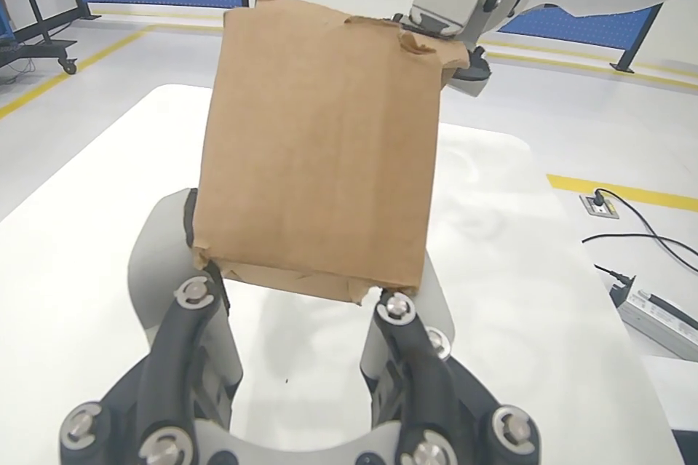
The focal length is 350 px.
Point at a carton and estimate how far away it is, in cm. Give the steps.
Position in the image: (320, 146)
Edges: (206, 127), (434, 172)
Apparent span = √((434 - 206)² + (172 - 127)²) = 232 px
Real span ≈ 6.4 cm
Depth = focal length · real span / apparent span = 350 · 6.4 / 232 = 9.7 cm
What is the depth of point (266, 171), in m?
0.094
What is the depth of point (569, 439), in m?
0.226
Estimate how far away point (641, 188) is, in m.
1.439
